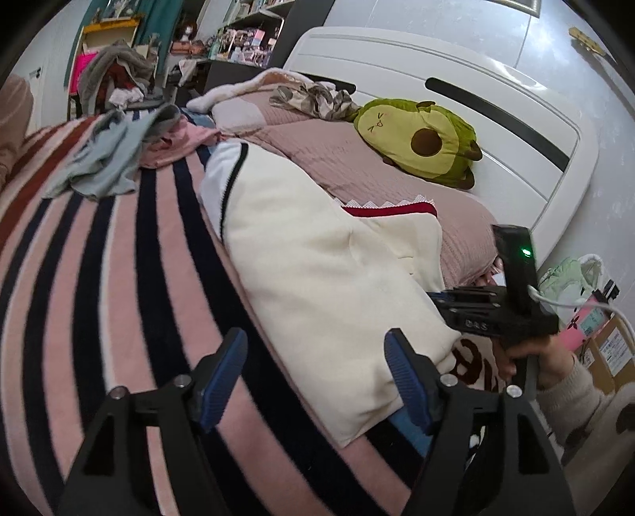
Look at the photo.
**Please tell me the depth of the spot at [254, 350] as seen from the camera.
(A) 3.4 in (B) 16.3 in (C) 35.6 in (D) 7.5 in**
D

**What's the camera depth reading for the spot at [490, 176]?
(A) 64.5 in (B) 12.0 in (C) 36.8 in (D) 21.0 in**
D

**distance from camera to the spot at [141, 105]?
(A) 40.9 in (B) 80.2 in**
A

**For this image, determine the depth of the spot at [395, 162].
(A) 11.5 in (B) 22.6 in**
B

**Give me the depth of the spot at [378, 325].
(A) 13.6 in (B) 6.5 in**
B

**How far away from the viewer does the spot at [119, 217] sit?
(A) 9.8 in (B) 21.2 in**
A

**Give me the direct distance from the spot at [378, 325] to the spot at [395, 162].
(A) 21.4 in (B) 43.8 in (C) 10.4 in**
A

